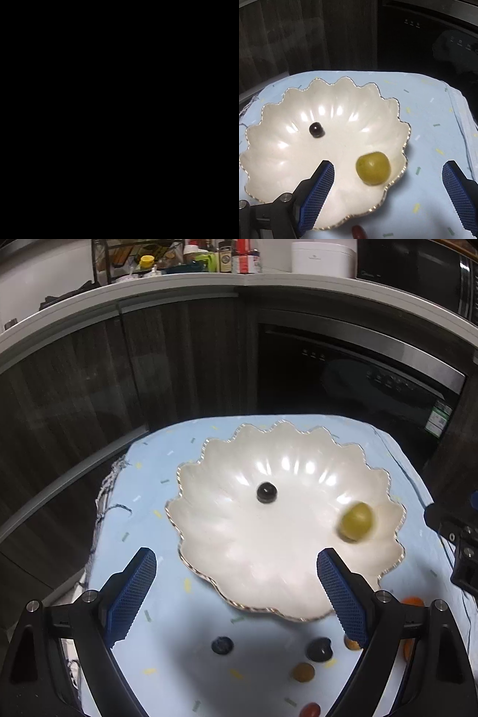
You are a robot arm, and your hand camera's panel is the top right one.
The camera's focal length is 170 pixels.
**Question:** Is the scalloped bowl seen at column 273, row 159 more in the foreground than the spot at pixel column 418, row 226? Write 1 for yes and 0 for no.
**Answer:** 0

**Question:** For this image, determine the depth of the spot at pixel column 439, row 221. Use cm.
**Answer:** 19.4cm.

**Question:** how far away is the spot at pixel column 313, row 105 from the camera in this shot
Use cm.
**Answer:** 35.3cm.

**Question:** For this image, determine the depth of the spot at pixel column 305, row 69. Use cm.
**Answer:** 66.7cm.

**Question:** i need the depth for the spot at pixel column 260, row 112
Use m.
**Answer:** 0.398m.

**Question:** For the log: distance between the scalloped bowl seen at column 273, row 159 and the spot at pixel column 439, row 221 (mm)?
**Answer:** 293mm.

